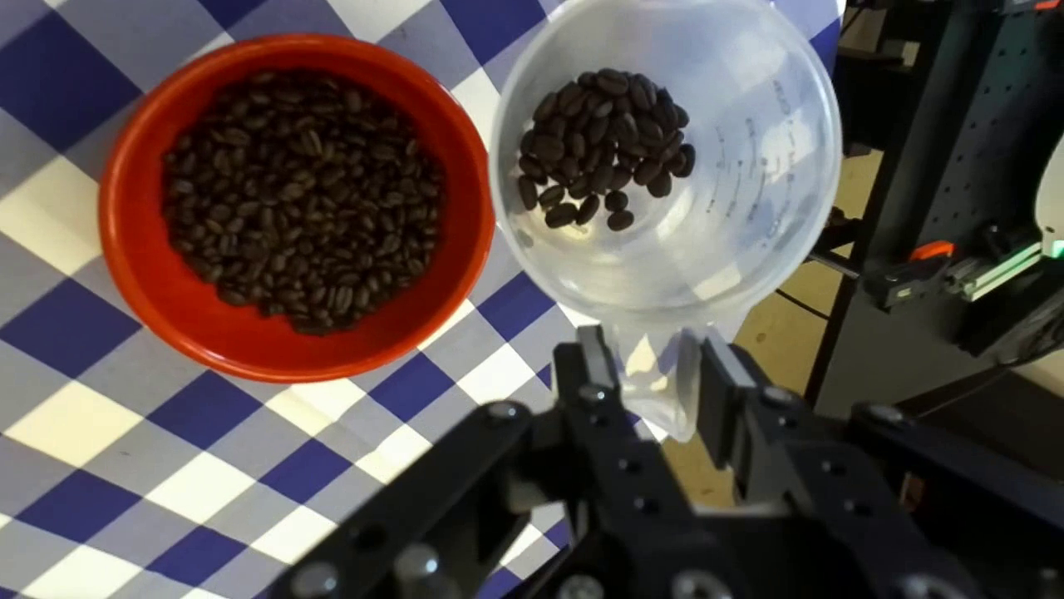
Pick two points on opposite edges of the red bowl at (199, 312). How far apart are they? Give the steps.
Physical size ≈ 15.2 cm
Opposite edges: (272, 36), (317, 381)
Size in the image = √((317 − 272)² + (381 − 36)²) = 348 px
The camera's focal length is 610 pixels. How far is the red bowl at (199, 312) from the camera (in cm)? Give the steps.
Distance from the camera = focal length × physical size / size in the image = 610 × 15.2 / 348 = 26.6 cm
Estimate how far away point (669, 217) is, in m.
0.224
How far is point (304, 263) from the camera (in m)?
0.292
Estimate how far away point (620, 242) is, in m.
0.226
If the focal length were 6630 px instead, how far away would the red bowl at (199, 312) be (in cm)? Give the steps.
Distance from the camera = focal length × physical size / size in the image = 6630 × 15.2 / 348 = 289.6 cm
